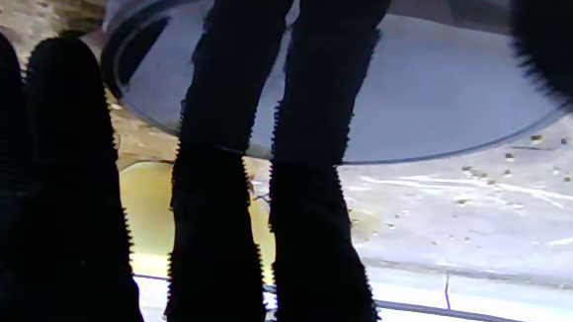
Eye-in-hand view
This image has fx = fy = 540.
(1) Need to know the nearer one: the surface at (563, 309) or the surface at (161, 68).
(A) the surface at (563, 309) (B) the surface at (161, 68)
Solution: B
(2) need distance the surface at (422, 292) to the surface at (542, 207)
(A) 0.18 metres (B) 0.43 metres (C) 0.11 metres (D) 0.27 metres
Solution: B
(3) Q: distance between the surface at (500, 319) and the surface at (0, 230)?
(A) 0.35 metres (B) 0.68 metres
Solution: B
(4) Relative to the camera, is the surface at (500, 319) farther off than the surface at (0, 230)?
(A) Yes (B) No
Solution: A
